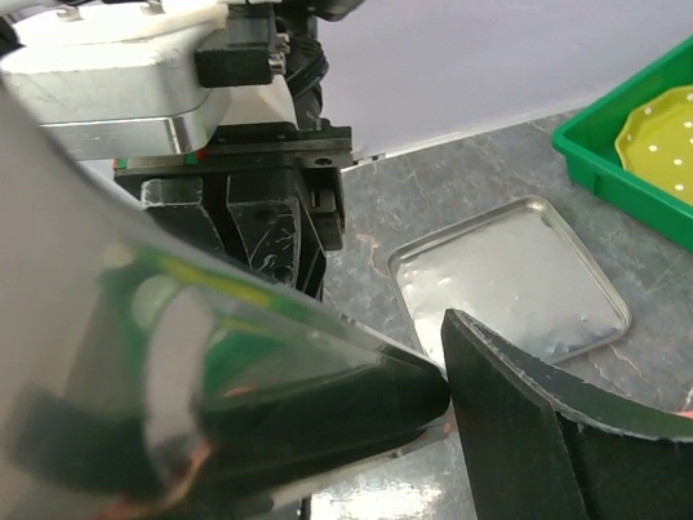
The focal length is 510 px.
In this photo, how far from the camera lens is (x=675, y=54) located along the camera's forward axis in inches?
20.96

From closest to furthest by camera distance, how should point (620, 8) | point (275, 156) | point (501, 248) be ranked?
point (275, 156), point (501, 248), point (620, 8)

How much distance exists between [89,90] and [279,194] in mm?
65

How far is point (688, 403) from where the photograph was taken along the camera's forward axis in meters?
0.390

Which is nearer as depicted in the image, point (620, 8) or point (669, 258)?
point (669, 258)

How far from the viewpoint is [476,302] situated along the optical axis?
19.77 inches

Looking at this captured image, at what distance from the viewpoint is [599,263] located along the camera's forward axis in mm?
484

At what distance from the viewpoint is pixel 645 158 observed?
0.525 metres

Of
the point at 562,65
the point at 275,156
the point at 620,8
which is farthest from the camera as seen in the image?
the point at 562,65

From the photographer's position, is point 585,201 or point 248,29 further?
point 585,201

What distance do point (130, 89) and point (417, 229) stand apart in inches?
19.69

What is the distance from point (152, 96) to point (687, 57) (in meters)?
0.622

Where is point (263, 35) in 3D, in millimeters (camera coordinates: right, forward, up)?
(-19, 112, 50)

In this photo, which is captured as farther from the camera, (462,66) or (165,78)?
(462,66)

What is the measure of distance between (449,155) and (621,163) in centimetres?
19.9

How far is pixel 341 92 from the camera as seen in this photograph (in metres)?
0.692

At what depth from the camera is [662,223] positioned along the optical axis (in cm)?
46.2

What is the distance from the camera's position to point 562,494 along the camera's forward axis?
0.074 meters

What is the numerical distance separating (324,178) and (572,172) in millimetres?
419

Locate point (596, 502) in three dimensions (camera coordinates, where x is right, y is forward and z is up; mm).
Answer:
(32, 64, -31)

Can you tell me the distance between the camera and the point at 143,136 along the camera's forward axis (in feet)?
0.368

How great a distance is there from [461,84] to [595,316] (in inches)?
14.71

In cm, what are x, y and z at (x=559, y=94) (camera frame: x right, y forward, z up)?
(29.2, 69.0, 22.7)
